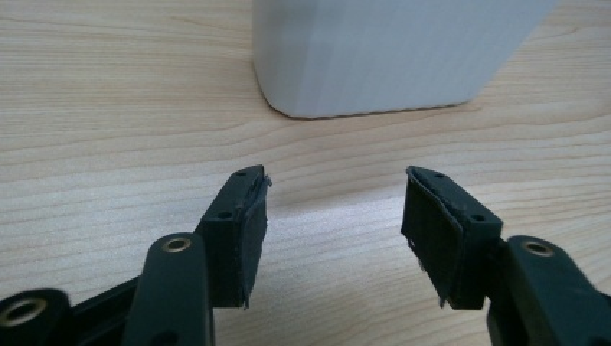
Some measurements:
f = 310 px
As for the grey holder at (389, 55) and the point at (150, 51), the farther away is the point at (150, 51).
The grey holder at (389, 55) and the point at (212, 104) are 3.7 inches apart.
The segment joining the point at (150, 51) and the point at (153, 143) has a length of 2.7 inches.
